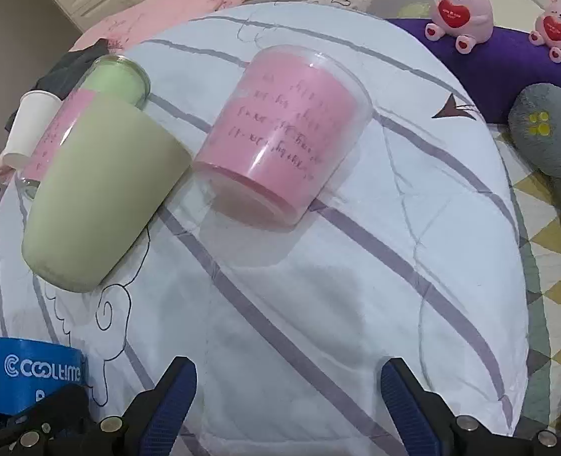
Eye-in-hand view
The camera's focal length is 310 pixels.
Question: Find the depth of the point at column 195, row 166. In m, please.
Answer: 0.127 meters

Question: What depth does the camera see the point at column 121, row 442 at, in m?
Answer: 0.058 meters

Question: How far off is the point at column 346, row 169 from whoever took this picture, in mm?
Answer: 151 millimeters

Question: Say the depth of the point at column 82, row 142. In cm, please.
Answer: 13.0 centimeters

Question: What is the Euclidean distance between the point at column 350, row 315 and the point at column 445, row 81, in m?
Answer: 0.166 meters

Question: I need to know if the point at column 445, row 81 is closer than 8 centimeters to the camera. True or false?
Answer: False

